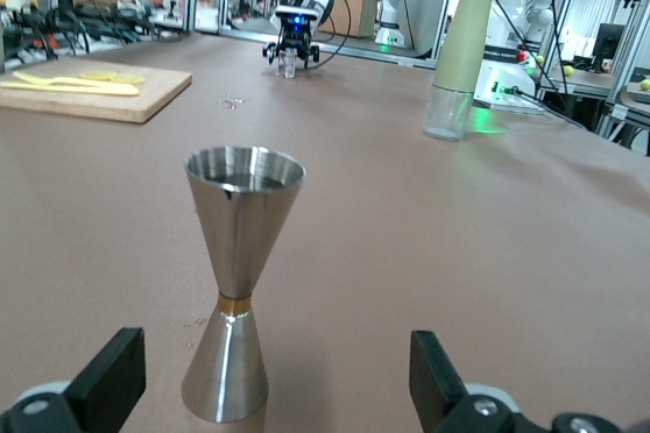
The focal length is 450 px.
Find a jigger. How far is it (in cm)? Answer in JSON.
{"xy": [240, 281], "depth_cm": 18.2}
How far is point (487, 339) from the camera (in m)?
0.278
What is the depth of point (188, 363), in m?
0.226
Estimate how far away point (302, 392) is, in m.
0.219
